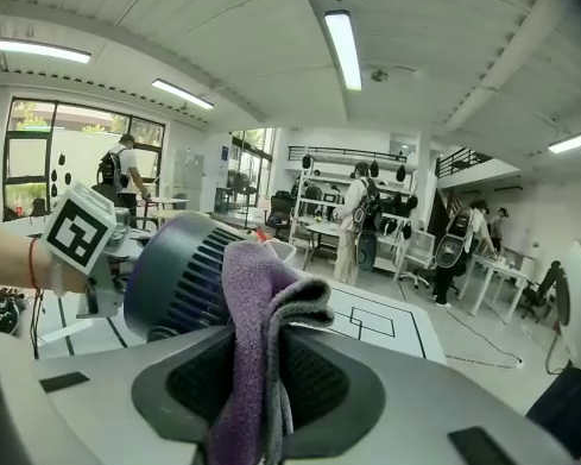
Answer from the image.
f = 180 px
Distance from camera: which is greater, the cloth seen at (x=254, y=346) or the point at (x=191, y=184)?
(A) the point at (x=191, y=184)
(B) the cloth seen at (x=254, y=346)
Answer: A
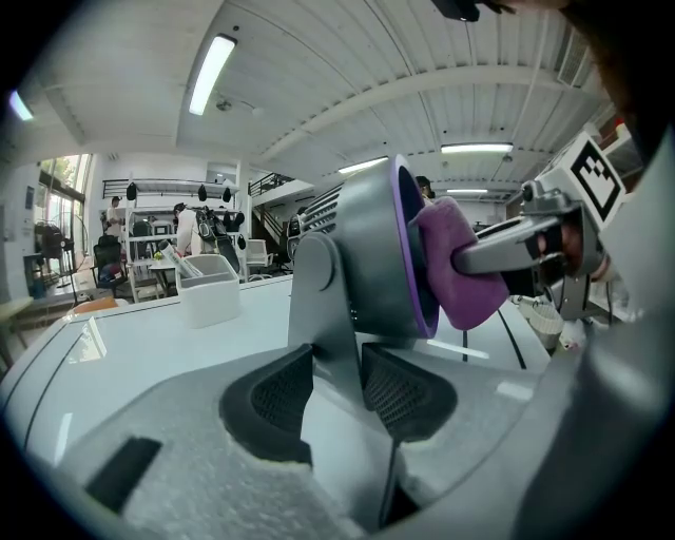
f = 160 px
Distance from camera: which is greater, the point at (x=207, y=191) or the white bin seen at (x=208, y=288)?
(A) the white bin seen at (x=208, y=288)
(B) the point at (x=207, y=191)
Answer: B
